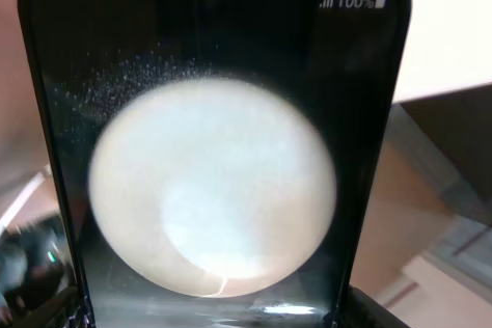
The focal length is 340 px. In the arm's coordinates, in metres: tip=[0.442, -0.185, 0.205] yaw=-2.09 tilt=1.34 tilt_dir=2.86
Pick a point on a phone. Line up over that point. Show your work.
Phone: pixel (212, 198)
Spot straight below the gripper: (210, 306)
Offset right in the picture: about 0.023 m
Offset up in the picture: about 0.014 m
Picture right, in the arm's axes = (cos(yaw), sin(yaw)) = (cos(-2.09), sin(-2.09)) = (-0.496, -0.868)
Picture up, in the arm's axes = (-sin(yaw), cos(yaw)) = (0.868, -0.496)
Move = offset right * picture right + offset up * picture up = 0.023 * (-0.496, -0.868) + 0.014 * (0.868, -0.496) = (0.001, -0.027) m
Goal = tip + move = (0.442, -0.185) + (0.001, -0.027) = (0.443, -0.212) m
Distance to move = sqrt(0.001^2 + (-0.027)^2) = 0.027 m
Lined up before the move (within 0.02 m)? 0.027 >= 0.02, so no
